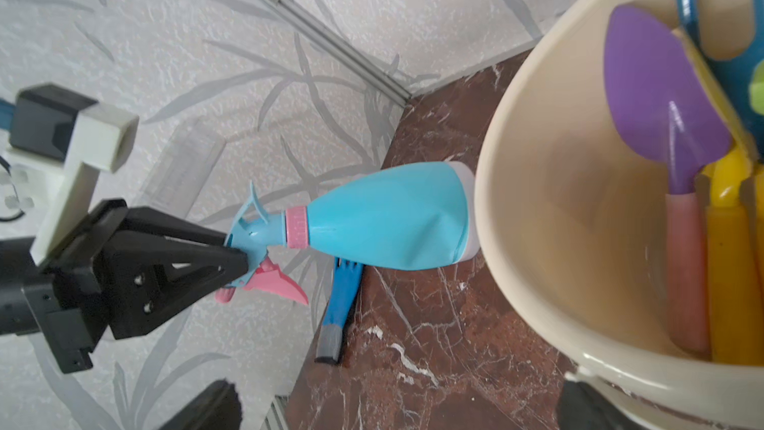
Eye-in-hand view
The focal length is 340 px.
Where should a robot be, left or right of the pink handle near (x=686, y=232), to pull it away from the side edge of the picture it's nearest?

left

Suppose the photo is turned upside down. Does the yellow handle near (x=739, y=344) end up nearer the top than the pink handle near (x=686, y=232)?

yes

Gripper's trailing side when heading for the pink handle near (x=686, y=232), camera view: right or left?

left

